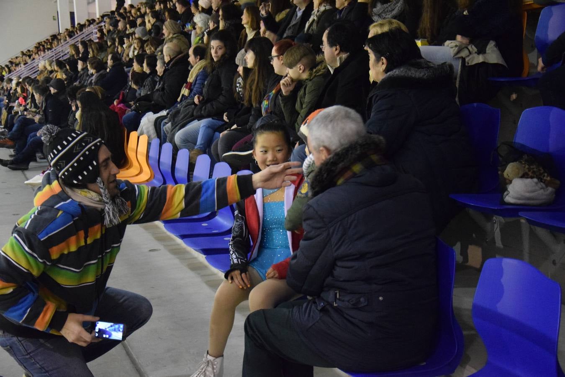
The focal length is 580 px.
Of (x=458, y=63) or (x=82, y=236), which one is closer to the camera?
(x=82, y=236)

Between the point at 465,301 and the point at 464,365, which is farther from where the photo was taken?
the point at 465,301

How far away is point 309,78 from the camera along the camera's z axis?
3.76 metres

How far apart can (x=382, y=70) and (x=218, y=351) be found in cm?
150

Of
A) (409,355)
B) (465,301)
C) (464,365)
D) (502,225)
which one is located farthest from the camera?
(502,225)

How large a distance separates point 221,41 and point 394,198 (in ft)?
14.2

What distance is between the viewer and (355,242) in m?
1.65

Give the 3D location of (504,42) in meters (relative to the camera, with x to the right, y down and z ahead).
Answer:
(1.19, -0.78, 3.12)

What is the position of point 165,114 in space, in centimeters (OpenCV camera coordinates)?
(-135, -86, 672)

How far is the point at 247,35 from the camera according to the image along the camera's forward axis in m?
5.86

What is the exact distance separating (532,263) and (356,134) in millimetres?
1559

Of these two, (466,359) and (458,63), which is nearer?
(466,359)

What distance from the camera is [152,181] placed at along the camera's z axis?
17.1 feet

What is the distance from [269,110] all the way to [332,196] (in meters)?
2.63

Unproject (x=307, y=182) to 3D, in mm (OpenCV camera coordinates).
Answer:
(85, -22, 1972)

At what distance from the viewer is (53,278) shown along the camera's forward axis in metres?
1.89

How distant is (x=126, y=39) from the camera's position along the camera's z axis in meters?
11.8

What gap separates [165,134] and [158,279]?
3085 millimetres

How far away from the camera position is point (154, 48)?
8500 mm

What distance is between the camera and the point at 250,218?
99.3 inches

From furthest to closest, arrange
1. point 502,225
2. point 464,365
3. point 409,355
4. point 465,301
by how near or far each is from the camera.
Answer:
point 502,225 → point 465,301 → point 464,365 → point 409,355

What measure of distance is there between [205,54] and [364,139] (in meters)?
4.77

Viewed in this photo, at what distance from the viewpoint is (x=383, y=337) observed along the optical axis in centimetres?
167
